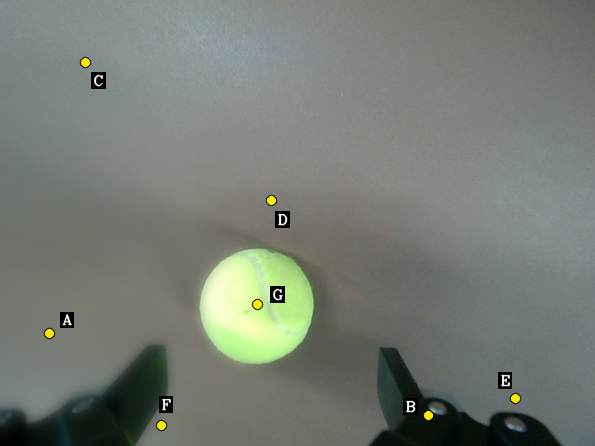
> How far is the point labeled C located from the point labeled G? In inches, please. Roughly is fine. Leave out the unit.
7
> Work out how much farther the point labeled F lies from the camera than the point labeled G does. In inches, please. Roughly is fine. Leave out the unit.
3
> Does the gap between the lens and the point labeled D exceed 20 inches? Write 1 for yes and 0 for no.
0
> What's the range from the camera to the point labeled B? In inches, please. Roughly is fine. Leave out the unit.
4
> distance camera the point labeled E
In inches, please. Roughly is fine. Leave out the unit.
10
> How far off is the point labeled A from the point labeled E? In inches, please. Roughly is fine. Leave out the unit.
13
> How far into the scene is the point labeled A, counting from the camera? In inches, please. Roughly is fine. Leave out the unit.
10
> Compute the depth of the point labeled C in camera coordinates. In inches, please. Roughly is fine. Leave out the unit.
8
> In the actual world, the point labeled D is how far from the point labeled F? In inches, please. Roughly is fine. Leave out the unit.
7
